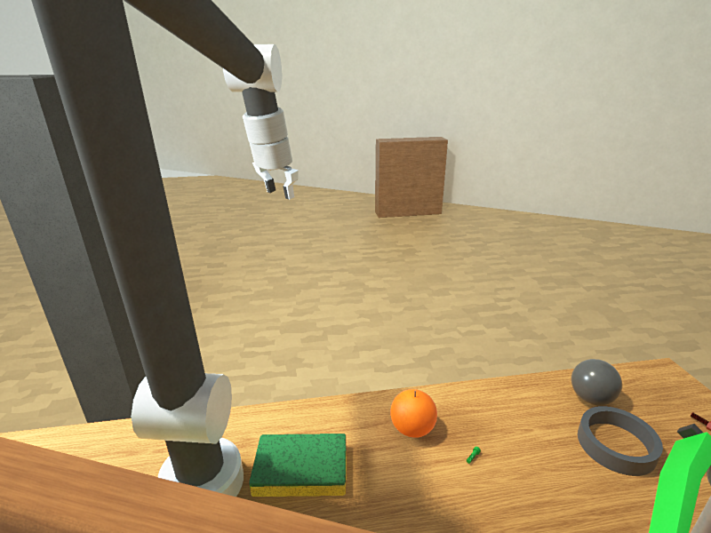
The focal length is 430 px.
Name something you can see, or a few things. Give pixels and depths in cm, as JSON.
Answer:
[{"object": "ball", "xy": [596, 382], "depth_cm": 61.1}, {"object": "sponge", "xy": [299, 465], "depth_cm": 52.3}]

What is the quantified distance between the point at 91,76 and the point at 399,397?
1.604 feet

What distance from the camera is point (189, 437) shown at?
0.44m

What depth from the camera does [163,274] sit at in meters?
0.37

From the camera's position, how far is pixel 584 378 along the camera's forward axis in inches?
24.51

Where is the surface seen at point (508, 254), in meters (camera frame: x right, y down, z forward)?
(1.003, -0.079, 2.812)

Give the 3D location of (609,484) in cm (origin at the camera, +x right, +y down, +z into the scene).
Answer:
(31.0, 26.7, 52.5)

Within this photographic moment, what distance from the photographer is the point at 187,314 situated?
412 mm

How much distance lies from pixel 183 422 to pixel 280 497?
0.17m

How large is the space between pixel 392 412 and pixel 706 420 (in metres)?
0.44

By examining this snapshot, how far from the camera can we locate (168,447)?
47.1cm

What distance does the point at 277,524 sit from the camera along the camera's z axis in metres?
0.22

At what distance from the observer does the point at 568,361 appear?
1.83 metres

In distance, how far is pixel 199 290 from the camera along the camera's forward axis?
7.944 feet

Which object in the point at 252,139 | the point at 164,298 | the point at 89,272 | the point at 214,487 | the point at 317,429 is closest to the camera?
the point at 164,298

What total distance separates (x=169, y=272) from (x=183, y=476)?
254mm

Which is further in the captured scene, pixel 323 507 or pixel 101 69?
pixel 323 507

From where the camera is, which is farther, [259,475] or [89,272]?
[89,272]
